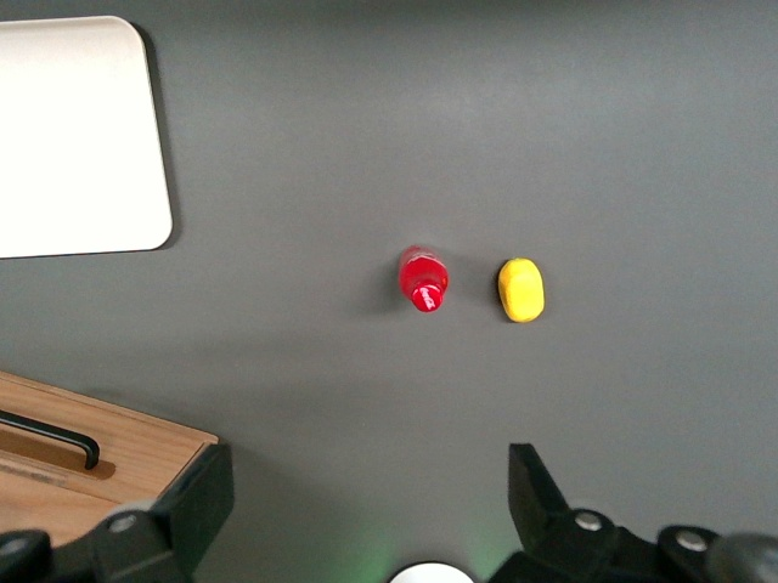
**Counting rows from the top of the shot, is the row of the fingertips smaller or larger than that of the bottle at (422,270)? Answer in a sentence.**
The row number is larger for the fingertips.

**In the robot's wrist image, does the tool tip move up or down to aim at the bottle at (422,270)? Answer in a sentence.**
In this camera frame, the fingers aim at the bottle at (422,270) once they move up.

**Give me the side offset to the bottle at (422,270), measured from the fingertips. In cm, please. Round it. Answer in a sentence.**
Compared with the fingertips, the bottle at (422,270) sits off to the side by 4cm right.

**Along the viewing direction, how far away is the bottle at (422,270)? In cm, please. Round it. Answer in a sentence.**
The picture puts the bottle at (422,270) at a depth of 47cm.

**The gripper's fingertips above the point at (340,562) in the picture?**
Yes.

